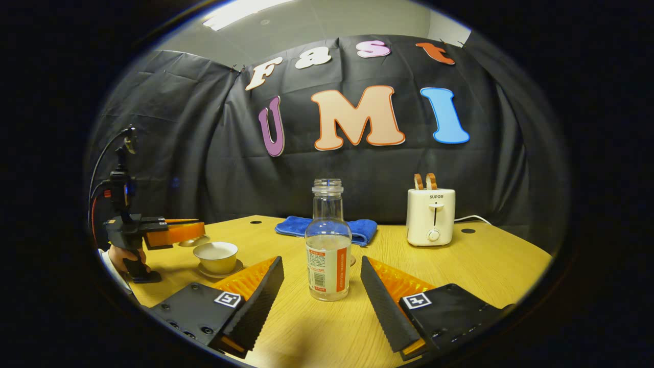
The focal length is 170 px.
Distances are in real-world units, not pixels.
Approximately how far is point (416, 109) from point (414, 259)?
592mm

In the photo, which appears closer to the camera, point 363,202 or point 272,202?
point 363,202

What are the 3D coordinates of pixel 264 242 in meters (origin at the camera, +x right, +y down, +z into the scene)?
(-0.194, 0.187, 0.453)

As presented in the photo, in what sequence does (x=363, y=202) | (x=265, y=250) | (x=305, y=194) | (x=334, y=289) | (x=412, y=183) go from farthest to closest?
1. (x=305, y=194)
2. (x=363, y=202)
3. (x=412, y=183)
4. (x=265, y=250)
5. (x=334, y=289)

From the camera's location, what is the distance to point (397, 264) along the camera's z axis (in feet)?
0.94

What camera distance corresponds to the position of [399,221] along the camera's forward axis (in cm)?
59.2

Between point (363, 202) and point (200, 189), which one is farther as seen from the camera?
point (200, 189)

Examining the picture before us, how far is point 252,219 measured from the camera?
2.518 feet

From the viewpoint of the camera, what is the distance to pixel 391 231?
530mm

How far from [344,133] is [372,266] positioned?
23.80 inches

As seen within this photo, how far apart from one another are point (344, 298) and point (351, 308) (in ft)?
0.09

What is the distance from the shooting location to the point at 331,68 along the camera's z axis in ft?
2.04

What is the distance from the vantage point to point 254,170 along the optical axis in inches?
33.20

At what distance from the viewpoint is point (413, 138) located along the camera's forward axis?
0.52m

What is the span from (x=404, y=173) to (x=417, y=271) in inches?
16.43

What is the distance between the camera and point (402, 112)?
525mm

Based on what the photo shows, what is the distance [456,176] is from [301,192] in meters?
0.66

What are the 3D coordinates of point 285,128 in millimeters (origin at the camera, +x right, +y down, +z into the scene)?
(-205, -339, 731)

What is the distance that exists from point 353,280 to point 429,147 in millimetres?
553

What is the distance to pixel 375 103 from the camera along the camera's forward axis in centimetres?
56.1

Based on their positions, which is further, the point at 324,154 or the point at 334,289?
the point at 324,154

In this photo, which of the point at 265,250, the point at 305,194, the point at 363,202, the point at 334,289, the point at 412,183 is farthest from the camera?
the point at 305,194

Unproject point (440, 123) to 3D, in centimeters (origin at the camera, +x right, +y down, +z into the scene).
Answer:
(43.4, -28.5, 46.6)
